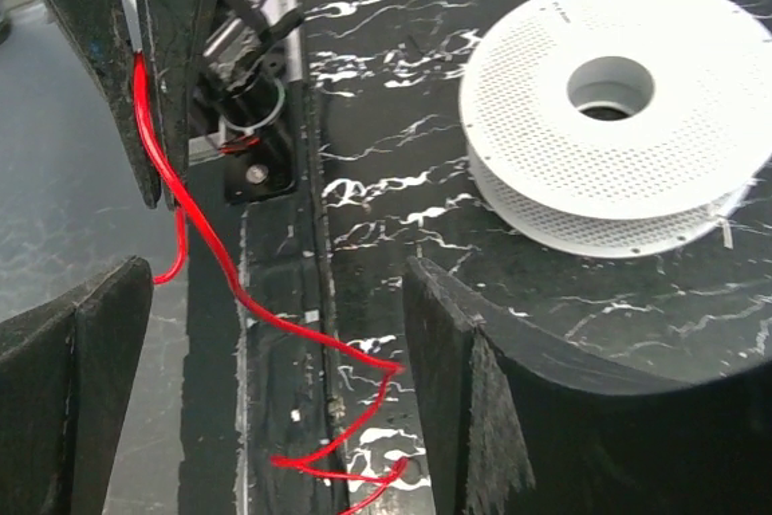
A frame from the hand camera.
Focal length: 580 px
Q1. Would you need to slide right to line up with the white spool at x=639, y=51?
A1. Yes

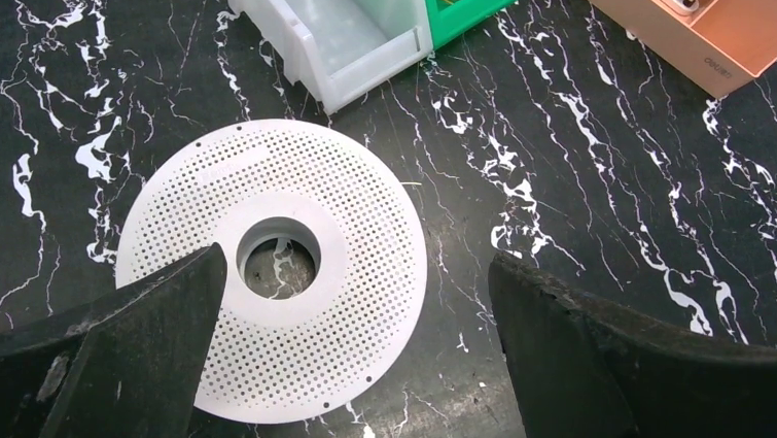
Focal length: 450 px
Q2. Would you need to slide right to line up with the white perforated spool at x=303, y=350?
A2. No

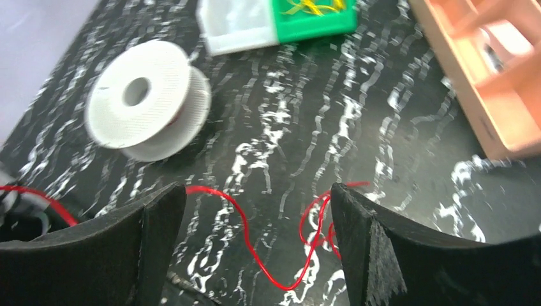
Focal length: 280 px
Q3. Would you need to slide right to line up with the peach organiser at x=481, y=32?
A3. Yes

